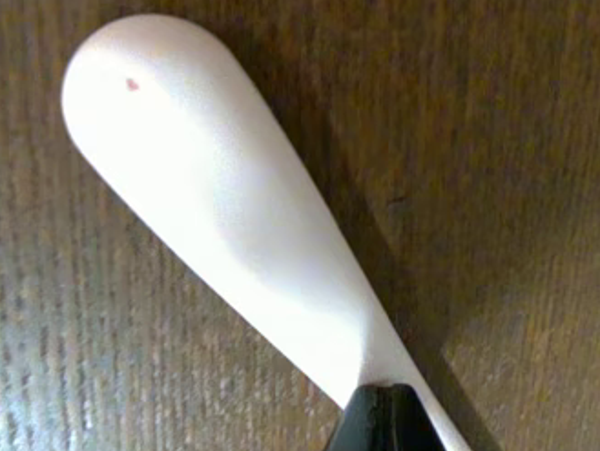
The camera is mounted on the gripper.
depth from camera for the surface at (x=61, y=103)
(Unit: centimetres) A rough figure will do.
8

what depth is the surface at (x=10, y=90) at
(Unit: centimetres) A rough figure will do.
8

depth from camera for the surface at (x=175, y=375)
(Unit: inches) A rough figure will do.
4

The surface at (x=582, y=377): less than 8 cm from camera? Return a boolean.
False

